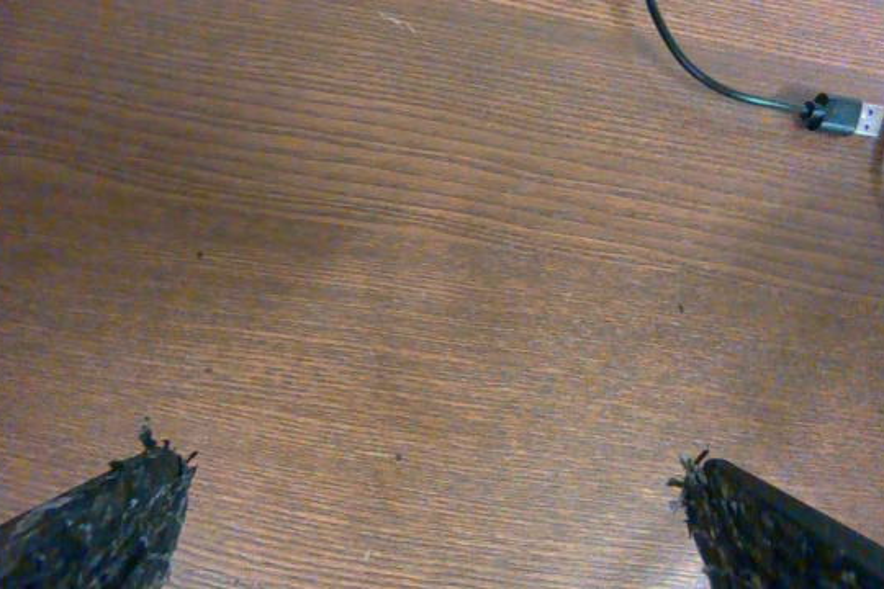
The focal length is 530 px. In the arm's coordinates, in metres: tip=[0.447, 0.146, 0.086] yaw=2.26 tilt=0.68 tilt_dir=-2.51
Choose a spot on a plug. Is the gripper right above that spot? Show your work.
Plug: pixel (838, 115)
Where the gripper would land: (433, 450)
Offset right in the picture ≈ 0.165 m
Offset up in the picture ≈ 0.134 m
Picture right, in the arm's axes = (cos(yaw), sin(yaw)) = (cos(2.26), sin(2.26)) = (-0.636, 0.772)
Picture up, in the arm's axes = (-sin(yaw), cos(yaw)) = (-0.772, -0.636)
Move = offset right × picture right + offset up × picture up = 0.165 × (-0.636, 0.772) + 0.134 × (-0.772, -0.636) = (-0.208, 0.042) m
New position = tip + move = (0.447, 0.146) + (-0.208, 0.042) = (0.239, 0.188) m
Distance to move = √((-0.208)² + 0.042²) = 0.212 m
Lined up (within 0.02 m)? 0.212 ≥ 0.02, so no
